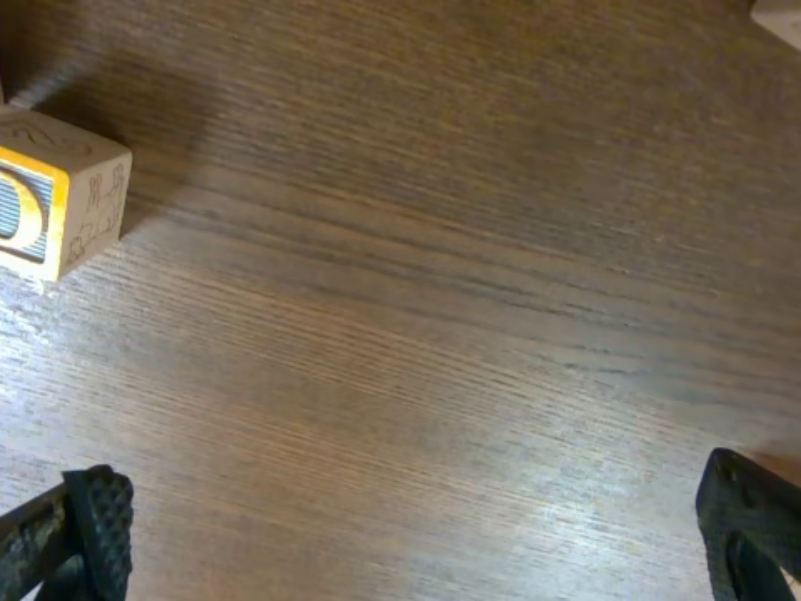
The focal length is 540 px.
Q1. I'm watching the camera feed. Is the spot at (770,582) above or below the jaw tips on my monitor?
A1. below

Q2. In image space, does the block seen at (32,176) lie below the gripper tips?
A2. no

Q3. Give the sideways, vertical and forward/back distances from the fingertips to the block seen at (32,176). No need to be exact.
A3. left by 8cm, up by 4cm and forward by 5cm

